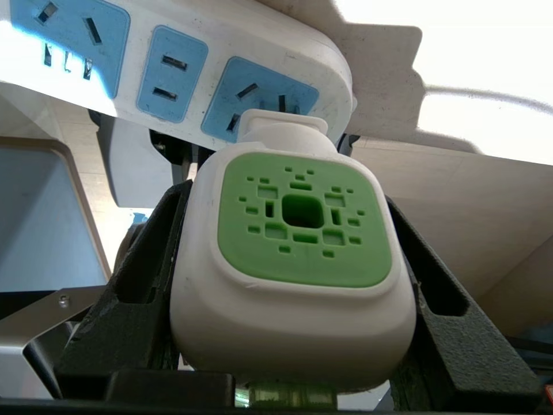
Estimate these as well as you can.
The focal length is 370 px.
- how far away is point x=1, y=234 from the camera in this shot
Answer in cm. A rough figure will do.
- I'd say 86 centimeters.
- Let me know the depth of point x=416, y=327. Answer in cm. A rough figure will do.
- 8 centimeters.
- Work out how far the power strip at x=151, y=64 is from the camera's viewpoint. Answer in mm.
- The depth is 126 millimeters.
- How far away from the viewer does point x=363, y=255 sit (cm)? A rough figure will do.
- About 8 centimeters.
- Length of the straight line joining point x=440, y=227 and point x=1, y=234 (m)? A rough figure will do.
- About 1.39 meters, straight-line.
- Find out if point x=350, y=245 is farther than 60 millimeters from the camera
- Yep.
